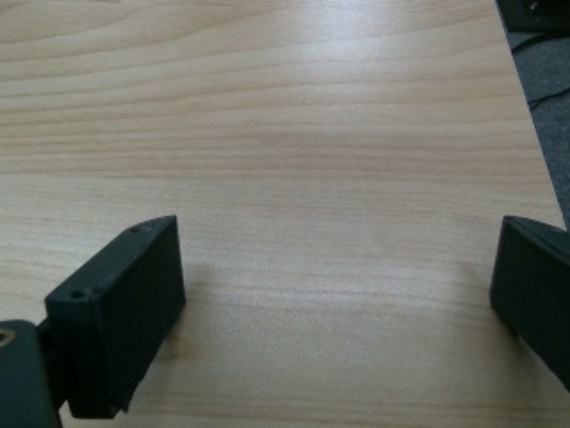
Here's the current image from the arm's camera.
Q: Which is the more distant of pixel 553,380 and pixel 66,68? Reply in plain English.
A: Between pixel 553,380 and pixel 66,68, the greater distance from the camera belongs to pixel 66,68.
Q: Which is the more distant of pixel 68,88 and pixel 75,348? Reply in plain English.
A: Between pixel 68,88 and pixel 75,348, the greater distance from the camera belongs to pixel 68,88.
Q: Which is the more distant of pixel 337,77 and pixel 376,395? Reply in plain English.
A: Between pixel 337,77 and pixel 376,395, the greater distance from the camera belongs to pixel 337,77.
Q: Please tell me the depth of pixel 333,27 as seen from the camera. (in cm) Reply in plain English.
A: From the lens, pixel 333,27 is about 15.1 cm away.
